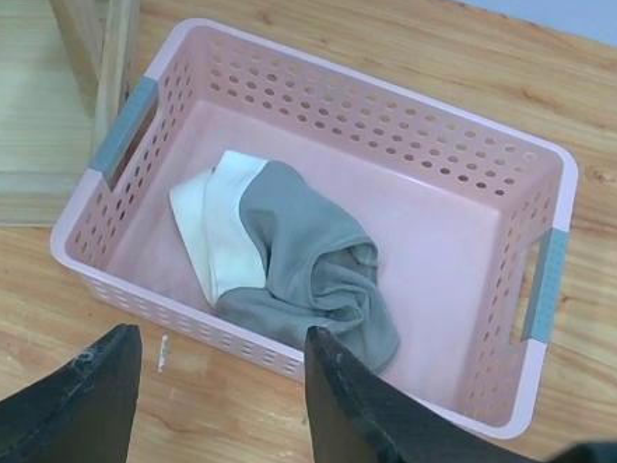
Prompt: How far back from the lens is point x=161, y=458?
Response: 376 millimeters

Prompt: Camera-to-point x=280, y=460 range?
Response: 389 millimeters

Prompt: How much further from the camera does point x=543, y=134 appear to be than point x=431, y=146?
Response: 79 millimeters

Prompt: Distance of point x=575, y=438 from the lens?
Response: 429 millimeters

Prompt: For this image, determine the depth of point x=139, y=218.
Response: 443 millimeters

